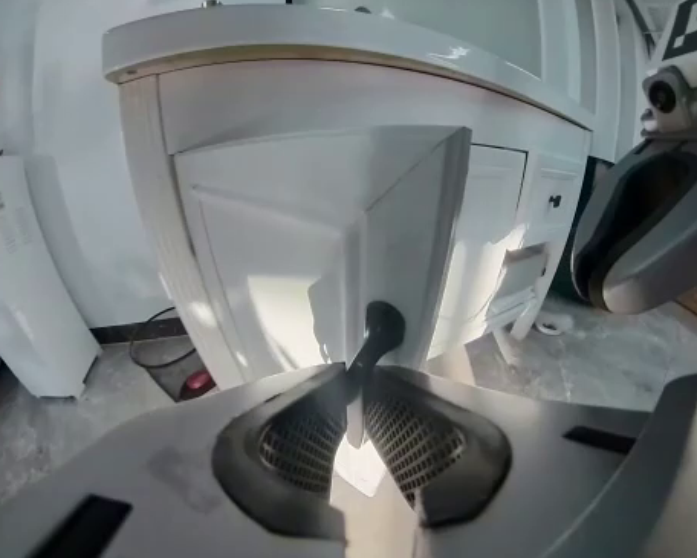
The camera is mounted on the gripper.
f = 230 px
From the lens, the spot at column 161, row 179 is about 20cm away.
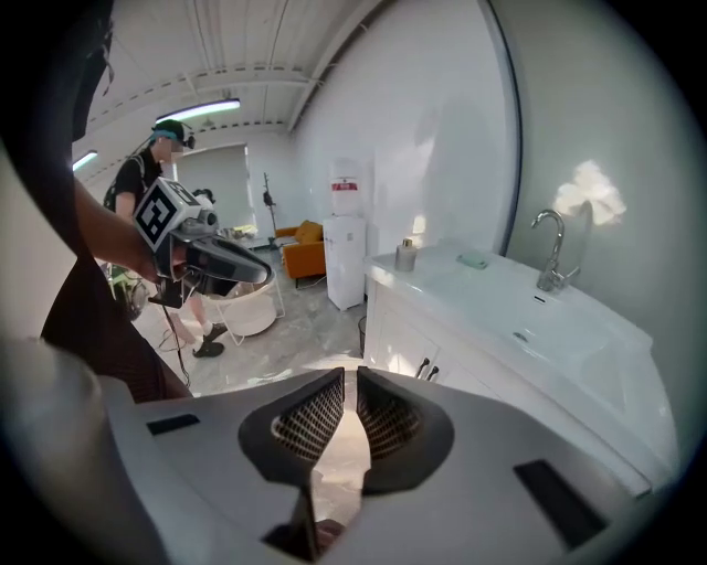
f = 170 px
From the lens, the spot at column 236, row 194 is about 301cm away.
